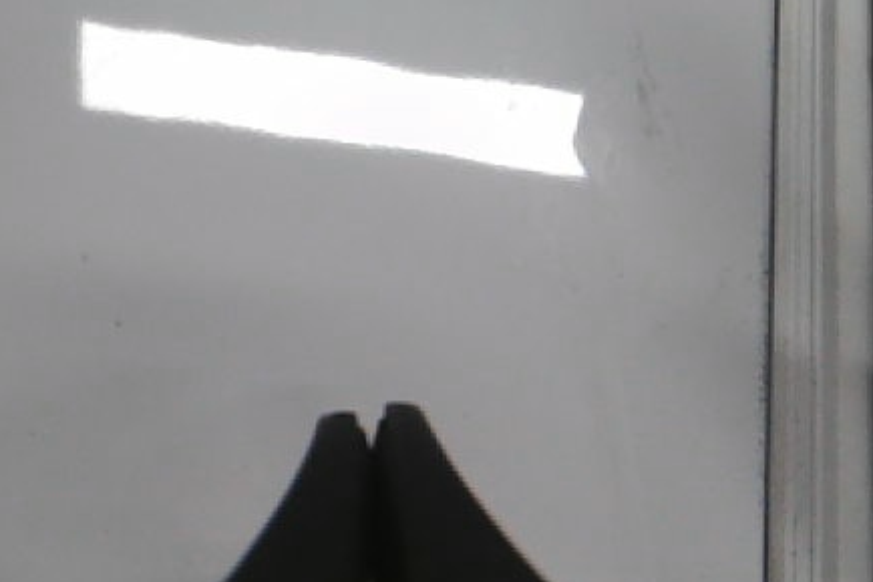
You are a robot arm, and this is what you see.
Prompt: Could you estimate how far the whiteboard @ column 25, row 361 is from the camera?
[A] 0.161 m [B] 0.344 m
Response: [A] 0.161 m

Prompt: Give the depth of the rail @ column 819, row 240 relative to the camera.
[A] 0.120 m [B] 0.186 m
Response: [B] 0.186 m

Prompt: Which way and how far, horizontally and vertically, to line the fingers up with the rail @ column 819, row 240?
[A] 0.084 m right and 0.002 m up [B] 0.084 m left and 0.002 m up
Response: [A] 0.084 m right and 0.002 m up

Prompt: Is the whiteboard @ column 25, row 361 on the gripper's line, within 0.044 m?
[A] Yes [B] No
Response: [B] No

